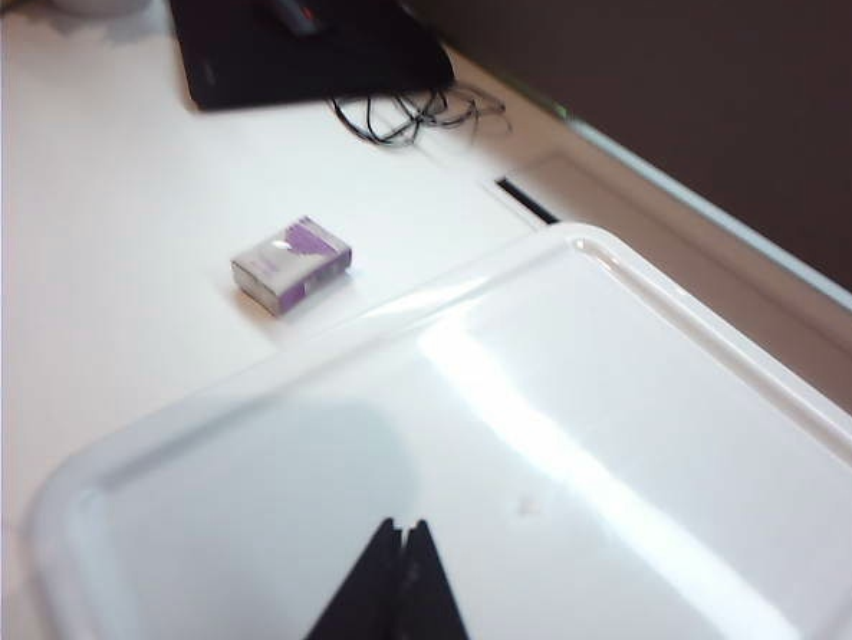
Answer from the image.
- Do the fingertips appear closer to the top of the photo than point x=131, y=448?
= no
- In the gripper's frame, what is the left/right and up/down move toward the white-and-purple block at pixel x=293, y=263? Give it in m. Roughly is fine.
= left by 0.13 and down by 0.16
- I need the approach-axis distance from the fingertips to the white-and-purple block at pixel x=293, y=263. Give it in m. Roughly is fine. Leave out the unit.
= 0.37
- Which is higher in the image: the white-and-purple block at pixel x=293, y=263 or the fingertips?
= the white-and-purple block at pixel x=293, y=263
